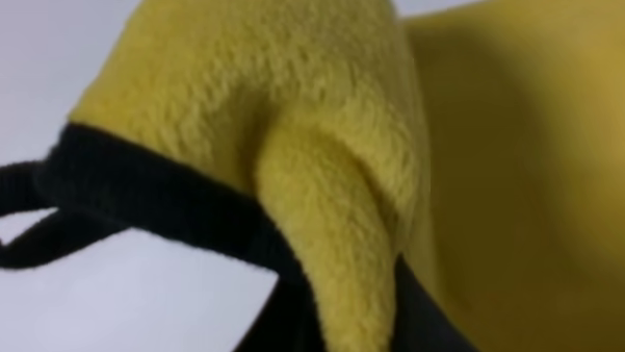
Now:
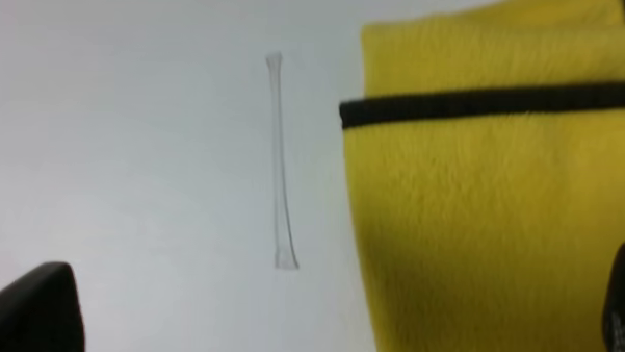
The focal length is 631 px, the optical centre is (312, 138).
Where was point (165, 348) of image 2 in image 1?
[244, 307]
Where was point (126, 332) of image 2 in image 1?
[201, 291]
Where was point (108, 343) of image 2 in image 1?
[182, 302]
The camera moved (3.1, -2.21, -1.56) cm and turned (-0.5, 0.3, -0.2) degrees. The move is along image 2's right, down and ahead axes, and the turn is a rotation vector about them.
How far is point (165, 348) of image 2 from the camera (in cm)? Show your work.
In image 1: (244, 307)
Lens distortion: small
With the camera's turn undone = (244, 307) rotated by (0.5, -0.3, 0.2) degrees = (240, 301)
Disparity in x = 240 - 165 = 75 px
Pixels from centre = 240 - 312 = -72 px
Depth = (focal length * move right - pixels from centre * move ahead) / disparity = (631 * 3.1 - (-72) * (-1.56)) / 75 = (1956.1 - 112.32) / 75 = 1843.78 / 75 = 24.6 cm
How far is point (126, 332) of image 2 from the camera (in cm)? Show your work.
In image 1: (201, 291)
Lens distortion: small
With the camera's turn undone = (201, 291) rotated by (0.5, -0.3, 0.2) degrees = (197, 285)
Disparity in x = 197 - 126 = 71 px
Pixels from centre = 197 - 312 = -115 px
Depth = (focal length * move right - pixels from centre * move ahead) / disparity = (631 * 3.1 - (-115) * (-1.56)) / 71 = (1956.1 - 179.4) / 71 = 1776.7 / 71 = 25.0 cm
